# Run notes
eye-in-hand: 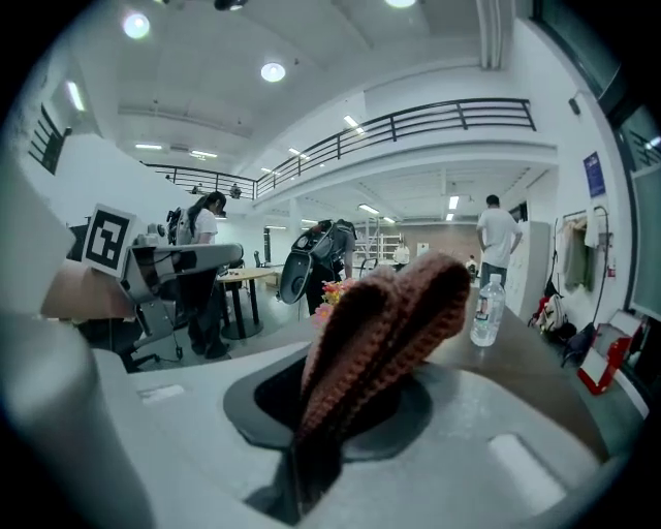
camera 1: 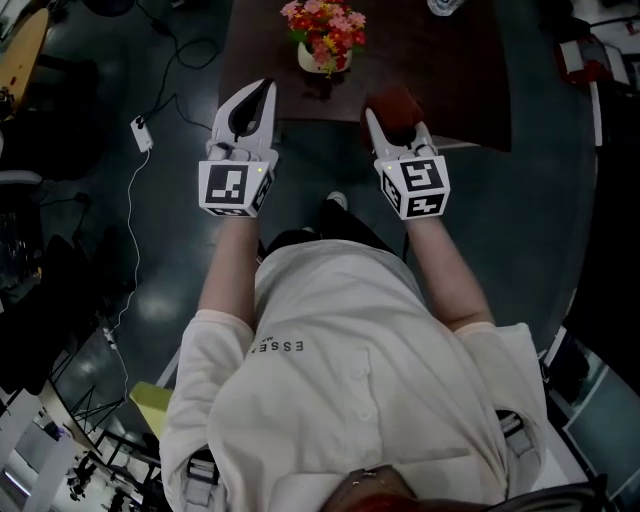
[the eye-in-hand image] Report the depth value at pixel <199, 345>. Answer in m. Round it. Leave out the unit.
1.2
